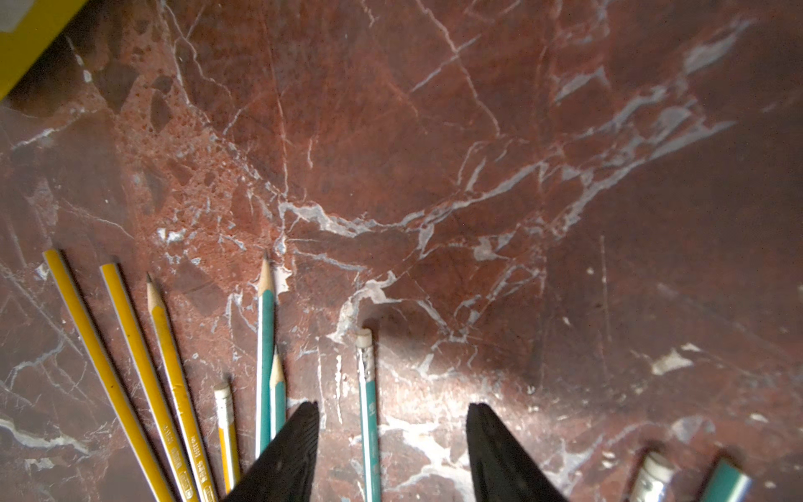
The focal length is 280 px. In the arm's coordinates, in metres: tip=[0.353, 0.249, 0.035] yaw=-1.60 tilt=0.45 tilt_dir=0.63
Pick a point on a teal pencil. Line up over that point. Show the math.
Teal pencil: pixel (369, 412)
Where the gripper would land: (412, 372)
Offset right in the picture ≈ -0.018 m
Offset up in the picture ≈ -0.019 m
Picture right, in the arm's axes = (cos(yaw), sin(yaw)) = (cos(-1.60), sin(-1.60)) = (-0.029, -1.000)
Picture up, in the arm's axes = (-sin(yaw), cos(yaw)) = (1.000, -0.029)
Move = offset right × picture right + offset up × picture up = -0.018 × (-0.029, -1.000) + (-0.019) × (1.000, -0.029) = (-0.018, 0.019) m
Goal = tip + move = (0.353, 0.249) + (-0.018, 0.019) = (0.335, 0.268) m
Length of the move = √((-0.018)² + 0.019²) = 0.026 m
Lined up to begin with (within 0.02 m)? 0.026 ≥ 0.02, so no
